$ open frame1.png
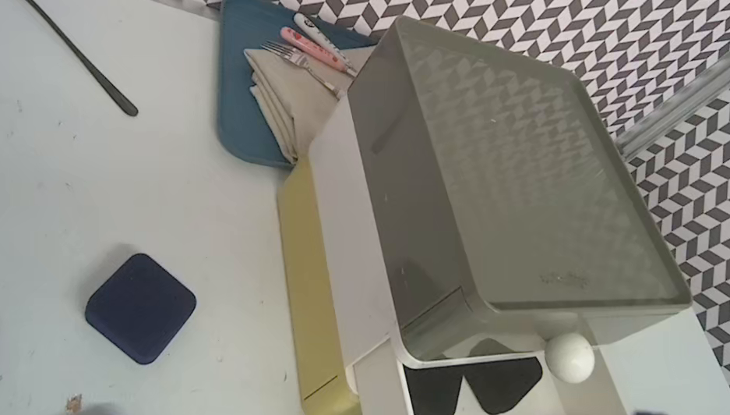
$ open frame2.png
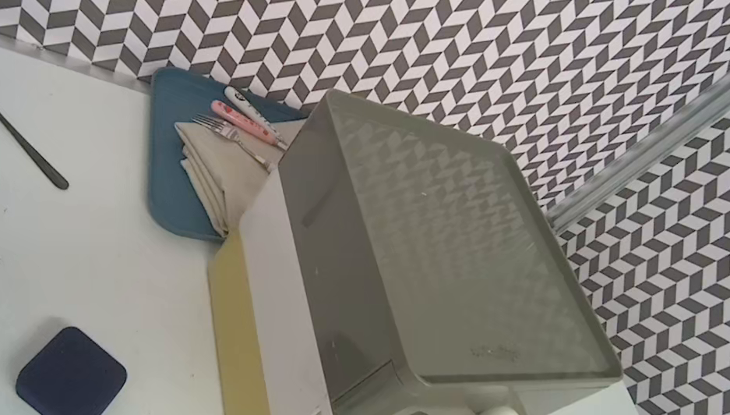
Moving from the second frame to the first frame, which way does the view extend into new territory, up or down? Down
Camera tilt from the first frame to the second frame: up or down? Up
